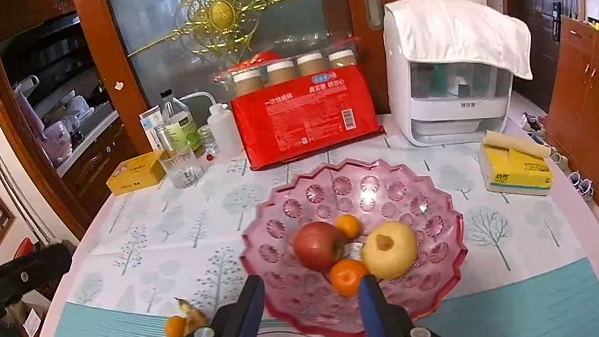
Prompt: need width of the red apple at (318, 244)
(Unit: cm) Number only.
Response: 6.2

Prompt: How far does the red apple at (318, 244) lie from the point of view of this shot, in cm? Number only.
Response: 33.2

